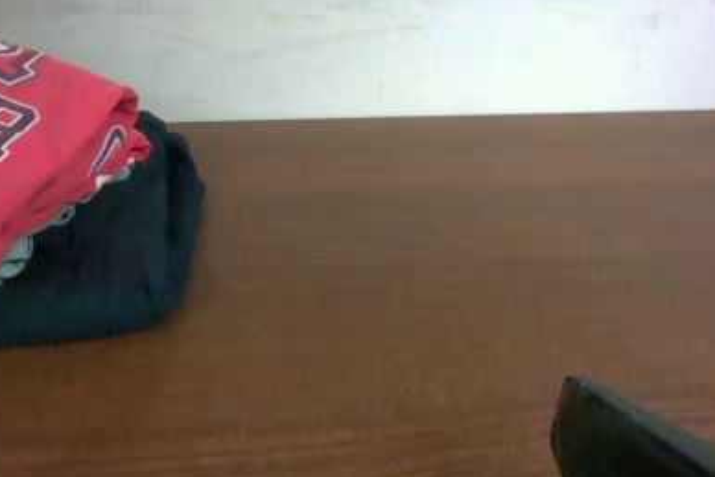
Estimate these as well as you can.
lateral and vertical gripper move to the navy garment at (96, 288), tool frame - 9.8 cm left, 12.1 cm down
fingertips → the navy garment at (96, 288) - 26.2 cm
